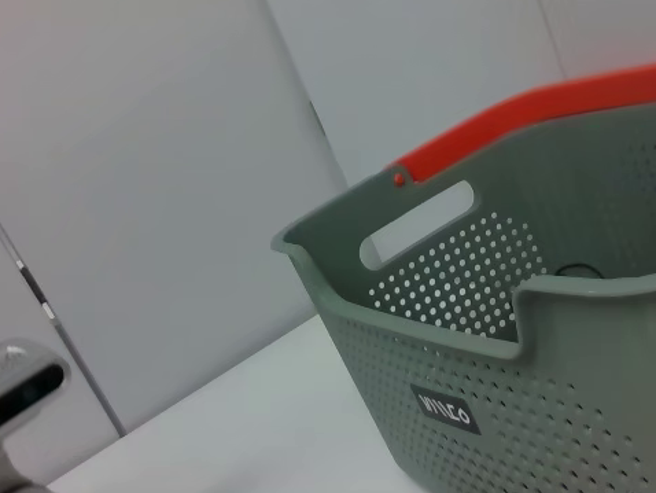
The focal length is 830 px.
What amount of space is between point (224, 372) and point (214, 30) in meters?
0.391

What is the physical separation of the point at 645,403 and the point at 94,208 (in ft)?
2.300

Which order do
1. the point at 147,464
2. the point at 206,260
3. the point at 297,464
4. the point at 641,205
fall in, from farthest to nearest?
the point at 206,260 → the point at 147,464 → the point at 297,464 → the point at 641,205

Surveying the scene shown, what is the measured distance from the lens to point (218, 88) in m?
0.944

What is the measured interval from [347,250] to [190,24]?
43.4 centimetres

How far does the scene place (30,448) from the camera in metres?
0.896

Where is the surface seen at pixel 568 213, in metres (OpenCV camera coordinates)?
(0.188, -0.026, 0.654)

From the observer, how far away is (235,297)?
0.974 metres

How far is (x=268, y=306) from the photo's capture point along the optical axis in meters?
0.992

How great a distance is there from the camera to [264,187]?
97.7 centimetres

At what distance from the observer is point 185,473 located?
0.763 metres

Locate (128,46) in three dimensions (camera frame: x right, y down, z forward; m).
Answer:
(-0.214, -0.214, 0.897)

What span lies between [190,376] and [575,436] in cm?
66.1

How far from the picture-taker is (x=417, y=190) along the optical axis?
2.083 feet

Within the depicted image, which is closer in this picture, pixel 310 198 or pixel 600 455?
pixel 600 455

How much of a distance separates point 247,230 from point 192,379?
0.185 m

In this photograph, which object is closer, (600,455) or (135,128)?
(600,455)

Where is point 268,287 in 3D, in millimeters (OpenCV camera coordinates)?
(-71, 49, 990)

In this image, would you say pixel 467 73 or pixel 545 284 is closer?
pixel 545 284

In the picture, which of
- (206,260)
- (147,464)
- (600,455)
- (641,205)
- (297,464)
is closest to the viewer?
(600,455)

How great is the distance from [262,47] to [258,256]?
0.241 metres

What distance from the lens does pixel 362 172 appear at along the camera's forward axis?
3.173 ft

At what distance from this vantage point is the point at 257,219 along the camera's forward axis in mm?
977
